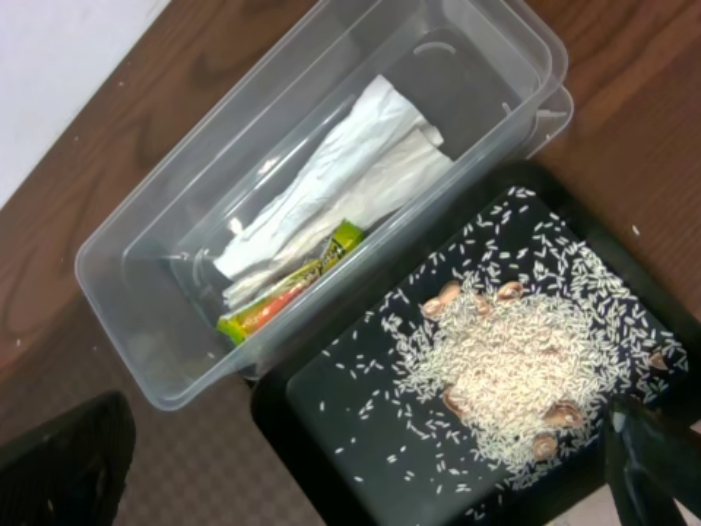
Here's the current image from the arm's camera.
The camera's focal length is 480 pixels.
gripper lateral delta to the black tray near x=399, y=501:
2.8cm right
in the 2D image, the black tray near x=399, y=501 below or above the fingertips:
below
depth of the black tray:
35.2cm
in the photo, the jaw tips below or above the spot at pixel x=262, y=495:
above
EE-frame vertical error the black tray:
23.9cm down
